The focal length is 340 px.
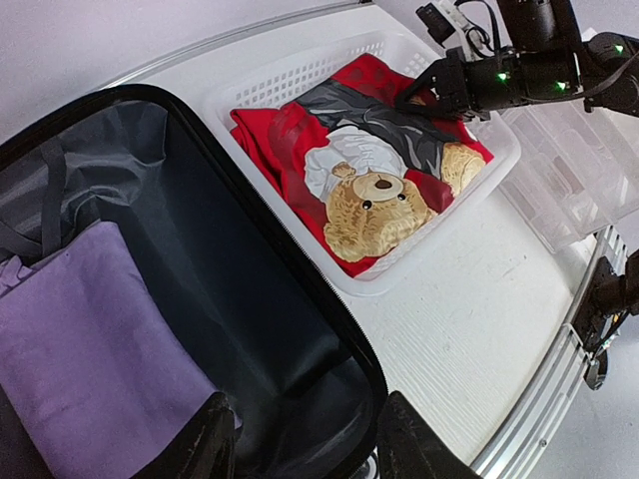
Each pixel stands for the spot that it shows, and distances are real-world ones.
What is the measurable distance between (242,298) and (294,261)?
0.276 feet

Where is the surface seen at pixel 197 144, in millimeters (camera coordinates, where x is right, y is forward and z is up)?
(-101, 284, 80)

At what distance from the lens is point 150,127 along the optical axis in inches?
12.41

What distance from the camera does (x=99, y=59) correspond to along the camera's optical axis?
392 mm

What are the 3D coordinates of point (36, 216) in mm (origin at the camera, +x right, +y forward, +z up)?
(-285, 275, 19)

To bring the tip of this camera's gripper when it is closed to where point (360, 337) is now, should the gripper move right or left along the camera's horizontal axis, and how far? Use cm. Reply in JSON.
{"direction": "right", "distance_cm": 3.8}

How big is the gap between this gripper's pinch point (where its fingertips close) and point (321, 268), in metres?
0.184

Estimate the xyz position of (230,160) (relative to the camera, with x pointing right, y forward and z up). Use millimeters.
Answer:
(-68, 279, 62)

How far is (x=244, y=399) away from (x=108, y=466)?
0.153m

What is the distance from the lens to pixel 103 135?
11.80 inches

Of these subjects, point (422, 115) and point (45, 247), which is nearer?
point (45, 247)

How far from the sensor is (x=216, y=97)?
0.321 meters

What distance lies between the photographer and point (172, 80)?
1.457 feet

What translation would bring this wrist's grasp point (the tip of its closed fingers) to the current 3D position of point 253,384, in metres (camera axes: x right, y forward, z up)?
(-0.054, 0.208, -0.090)

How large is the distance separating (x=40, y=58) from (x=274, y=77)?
32.8 centimetres

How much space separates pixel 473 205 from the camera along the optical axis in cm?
33.8

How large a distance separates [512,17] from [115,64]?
522mm

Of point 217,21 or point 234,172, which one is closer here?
point 234,172

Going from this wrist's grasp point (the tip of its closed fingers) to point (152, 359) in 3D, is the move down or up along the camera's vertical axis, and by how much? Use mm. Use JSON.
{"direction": "down", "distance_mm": 58}

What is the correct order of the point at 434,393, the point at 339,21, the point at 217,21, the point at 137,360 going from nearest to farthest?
1. the point at 137,360
2. the point at 434,393
3. the point at 217,21
4. the point at 339,21

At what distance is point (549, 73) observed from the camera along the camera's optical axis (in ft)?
0.765

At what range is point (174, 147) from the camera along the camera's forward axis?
0.319 metres

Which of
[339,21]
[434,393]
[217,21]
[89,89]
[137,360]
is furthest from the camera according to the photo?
[339,21]

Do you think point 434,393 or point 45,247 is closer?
point 45,247

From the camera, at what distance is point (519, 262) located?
454mm

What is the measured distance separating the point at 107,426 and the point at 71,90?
45.9 centimetres

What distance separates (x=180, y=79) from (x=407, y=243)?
1.297ft
